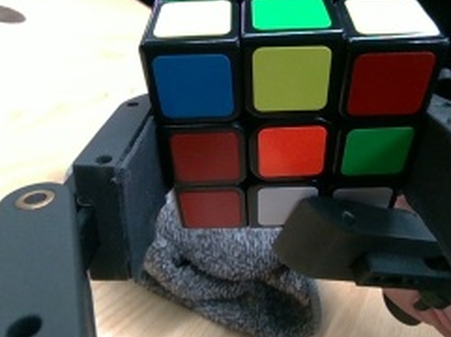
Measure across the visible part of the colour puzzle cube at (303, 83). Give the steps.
Physical size ≈ 5.8 cm
Opposite edges: (147, 88), (434, 79)
Apparent size = √((434 - 147)² + (88 - 79)²) = 287 px
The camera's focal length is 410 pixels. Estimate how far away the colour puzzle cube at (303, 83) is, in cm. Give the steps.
Depth = focal length × physical size / apparent size = 410 × 5.8 / 287 = 8.3 cm
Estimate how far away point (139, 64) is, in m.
0.449
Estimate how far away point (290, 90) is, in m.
0.081
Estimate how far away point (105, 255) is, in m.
0.078
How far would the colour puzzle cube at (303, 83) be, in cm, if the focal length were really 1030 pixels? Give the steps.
Depth = focal length × physical size / apparent size = 1030 × 5.8 / 287 = 20.8 cm
